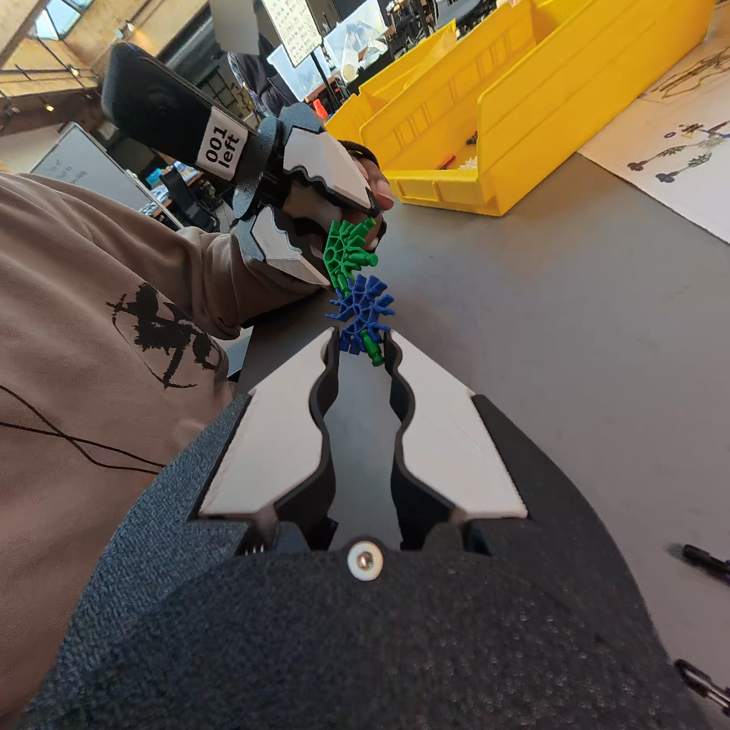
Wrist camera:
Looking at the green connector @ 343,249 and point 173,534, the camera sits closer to point 173,534.
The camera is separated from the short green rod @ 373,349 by 13.5 centimetres.
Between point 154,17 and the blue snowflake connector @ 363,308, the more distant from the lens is point 154,17.
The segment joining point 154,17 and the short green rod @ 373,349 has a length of 810.0 centimetres.
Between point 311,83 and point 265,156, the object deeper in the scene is point 311,83.
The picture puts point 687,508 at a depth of 12.0 centimetres.
